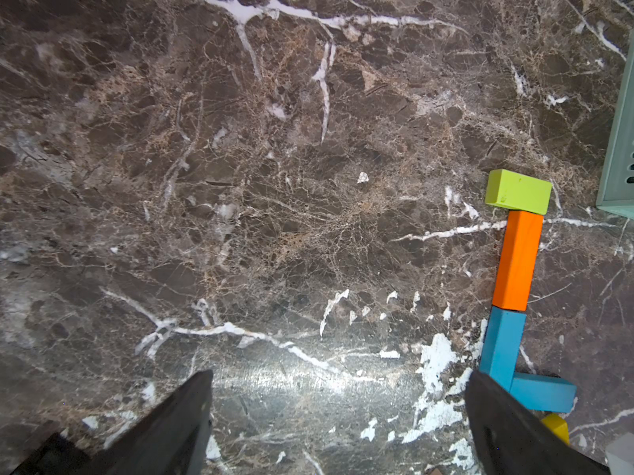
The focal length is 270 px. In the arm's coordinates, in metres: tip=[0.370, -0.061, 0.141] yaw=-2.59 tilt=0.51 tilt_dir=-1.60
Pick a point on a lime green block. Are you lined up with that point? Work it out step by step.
Lime green block: at (516, 192)
Spot straight below the gripper: (294, 295)
Error right in the picture ≈ 0.204 m
Error up in the picture ≈ 0.081 m
Picture right, in the arm's axes = (cos(yaw), sin(yaw)) = (cos(-2.59), sin(-2.59)) = (-0.852, -0.524)
Picture up, in the arm's axes = (-sin(yaw), cos(yaw)) = (0.524, -0.852)
Move = error right × picture right + error up × picture up = 0.204 × (-0.852, -0.524) + 0.081 × (0.524, -0.852) = (-0.131, -0.176) m
Target = tip + move = (0.370, -0.061) + (-0.131, -0.176) = (0.239, -0.237) m
Length of the move = √((-0.131)² + (-0.176)²) = 0.219 m
Lined up (within 0.02 m)? 0.219 ≥ 0.02, so no
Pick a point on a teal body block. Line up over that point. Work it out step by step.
Teal body block: at (503, 339)
Spot straight below the gripper: (294, 295)
Error right in the picture ≈ 0.198 m
Error up in the picture ≈ -0.051 m
Picture right, in the arm's axes = (cos(yaw), sin(yaw)) = (cos(-2.59), sin(-2.59)) = (-0.852, -0.524)
Picture up, in the arm's axes = (-sin(yaw), cos(yaw)) = (0.524, -0.852)
Move = error right × picture right + error up × picture up = 0.198 × (-0.852, -0.524) + (-0.051) × (0.524, -0.852) = (-0.195, -0.060) m
Target = tip + move = (0.370, -0.061) + (-0.195, -0.060) = (0.175, -0.121) m
Length of the move = √((-0.195)² + (-0.060)²) = 0.204 m
Lined up to begin with (within 0.02 m)? 0.204 ≥ 0.02, so no
